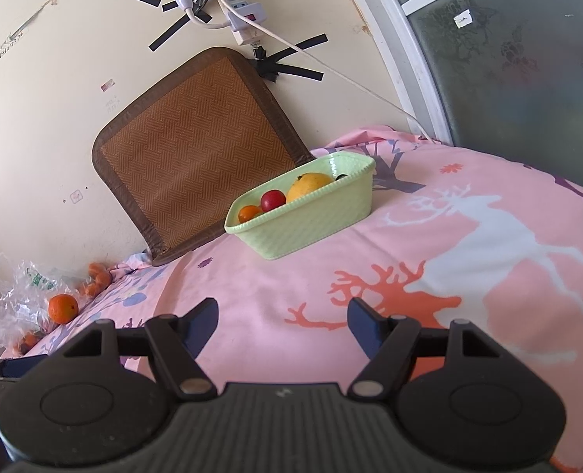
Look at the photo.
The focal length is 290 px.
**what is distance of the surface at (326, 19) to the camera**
Looking through the camera, the surface at (326, 19) is about 48 cm away.

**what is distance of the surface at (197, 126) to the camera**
Looking through the camera, the surface at (197, 126) is about 51 cm away.

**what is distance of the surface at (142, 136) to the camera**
Looking through the camera, the surface at (142, 136) is about 50 cm away.

